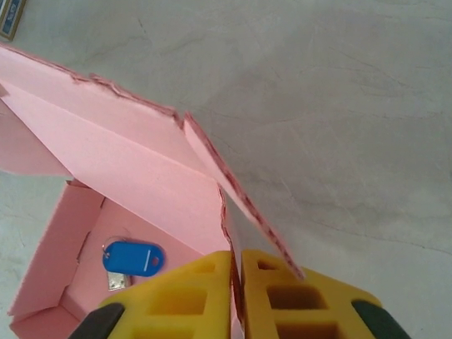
If the blue tag at (131, 258) slid a bit leftward in the camera's view, would the room between it and the gripper become smaller or larger?
A: smaller
B: larger
-> B
Which side of the blue tag at (131, 258) do I nudge, left or right, so it ends up farther from the middle of the image?
A: right
B: left
-> A
